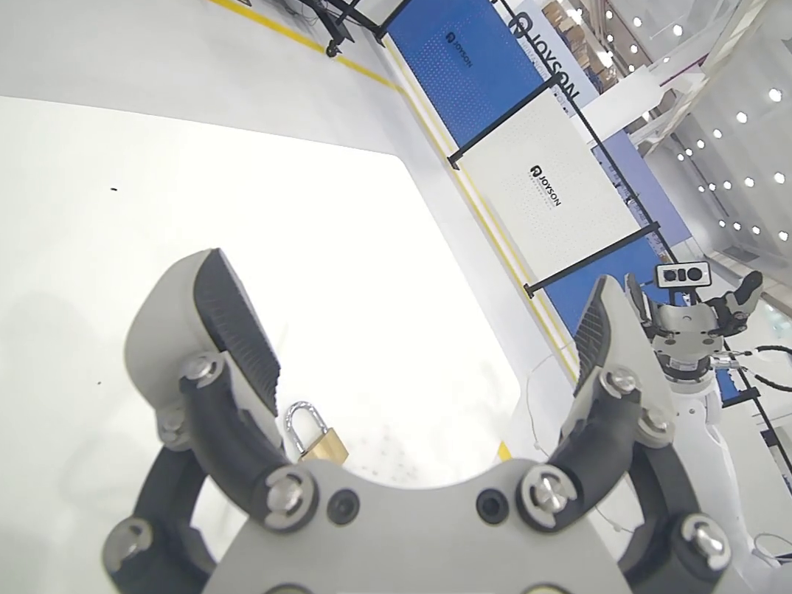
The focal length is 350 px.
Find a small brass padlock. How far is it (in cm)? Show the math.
Location: (327, 448)
Edges: (296, 447), (328, 427)
Span in the image = sqrt((328 - 296)**2 + (447 - 427)**2) = 38 px
Real span ~ 3.5 cm
Distance = focal length * real span / span in the image = 350 * 3.5 / 38 = 32.2 cm
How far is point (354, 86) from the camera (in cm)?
254.7
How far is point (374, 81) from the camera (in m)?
2.889
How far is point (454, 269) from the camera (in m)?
0.768
